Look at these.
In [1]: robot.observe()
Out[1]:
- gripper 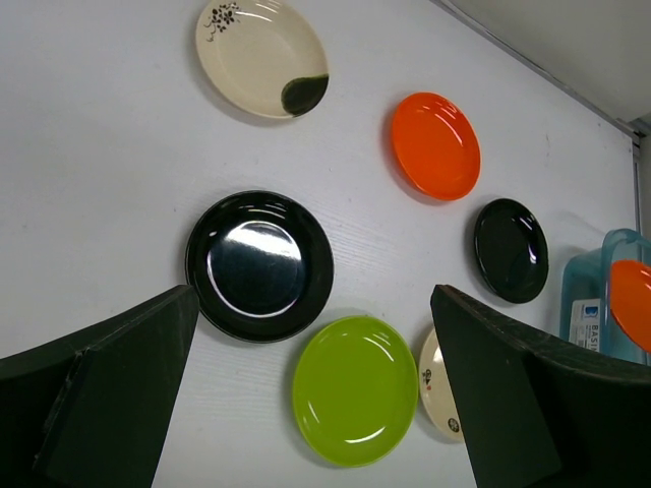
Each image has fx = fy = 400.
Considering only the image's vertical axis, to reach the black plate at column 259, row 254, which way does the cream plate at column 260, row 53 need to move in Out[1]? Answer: down
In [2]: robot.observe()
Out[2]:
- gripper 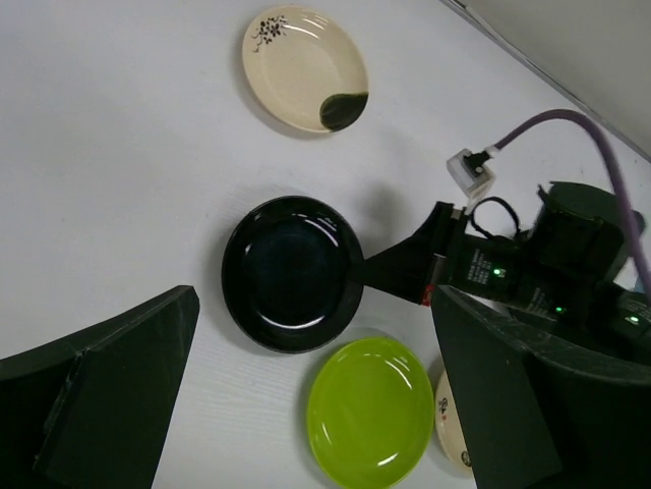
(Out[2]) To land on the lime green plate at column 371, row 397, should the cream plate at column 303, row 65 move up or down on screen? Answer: down
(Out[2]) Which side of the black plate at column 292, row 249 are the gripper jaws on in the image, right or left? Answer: right
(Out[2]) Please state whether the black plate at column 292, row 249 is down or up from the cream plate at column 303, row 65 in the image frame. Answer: down
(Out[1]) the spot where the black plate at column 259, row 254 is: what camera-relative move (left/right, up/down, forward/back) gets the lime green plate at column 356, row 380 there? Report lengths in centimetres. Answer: 10.0 to the left / 13.4 up / 2.2 back
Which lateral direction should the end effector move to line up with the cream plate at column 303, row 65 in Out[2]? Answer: left
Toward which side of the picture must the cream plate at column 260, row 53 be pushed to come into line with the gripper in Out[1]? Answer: right
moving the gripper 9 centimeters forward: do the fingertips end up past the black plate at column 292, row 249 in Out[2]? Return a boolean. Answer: False
